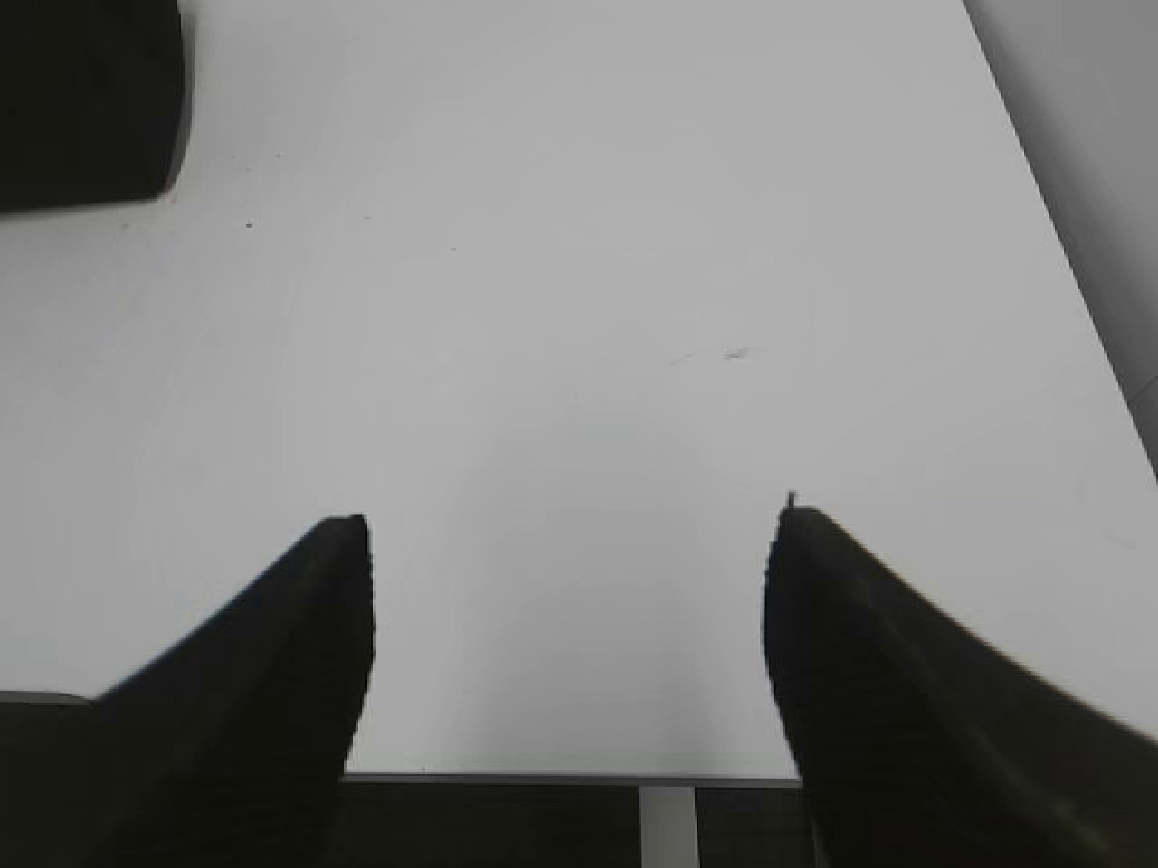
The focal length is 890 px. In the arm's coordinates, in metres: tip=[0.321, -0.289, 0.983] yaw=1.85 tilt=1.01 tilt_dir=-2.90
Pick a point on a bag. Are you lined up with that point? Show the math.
Bag: at (91, 102)
Where the gripper would land if lowered straight down: (531, 819)
Gap right in the image ≈ -0.188 m
Gap up in the image ≈ 0.269 m
Image right, in the arm's axes = (cos(yaw), sin(yaw)) = (cos(1.85), sin(1.85)) = (-0.276, 0.961)
Image up, in the arm's axes = (-sin(yaw), cos(yaw)) = (-0.961, -0.276)
Move = gap right × image right + gap up × image up = -0.188 × (-0.276, 0.961) + 0.269 × (-0.961, -0.276) = (-0.207, -0.255) m
Goal = tip + move = (0.321, -0.289) + (-0.207, -0.255) = (0.114, -0.544) m
Length of the move = √((-0.207)² + (-0.255)²) = 0.328 m
Lined up (within 0.02 m)? 0.328 ≥ 0.02, so no
